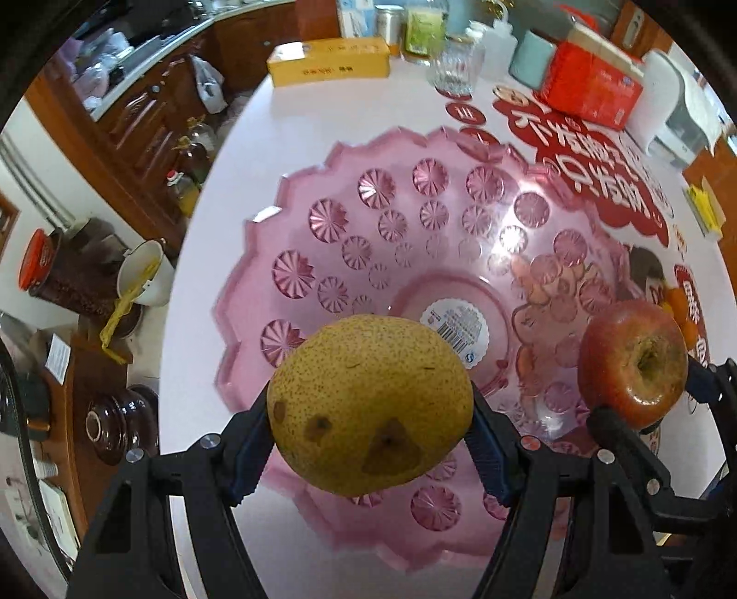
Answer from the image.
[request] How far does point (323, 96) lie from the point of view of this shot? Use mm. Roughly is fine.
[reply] Approximately 301 millimeters
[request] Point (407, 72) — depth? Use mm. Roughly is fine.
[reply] Approximately 335 millimeters
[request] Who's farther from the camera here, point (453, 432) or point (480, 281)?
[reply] Point (480, 281)
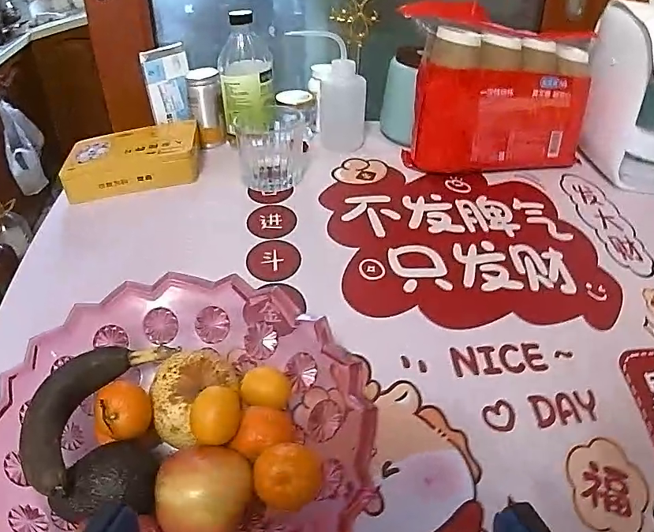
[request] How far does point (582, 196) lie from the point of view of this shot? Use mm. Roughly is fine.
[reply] Approximately 635 millimeters
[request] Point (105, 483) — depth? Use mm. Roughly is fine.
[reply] Approximately 258 millimeters
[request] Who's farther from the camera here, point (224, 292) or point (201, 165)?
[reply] Point (201, 165)
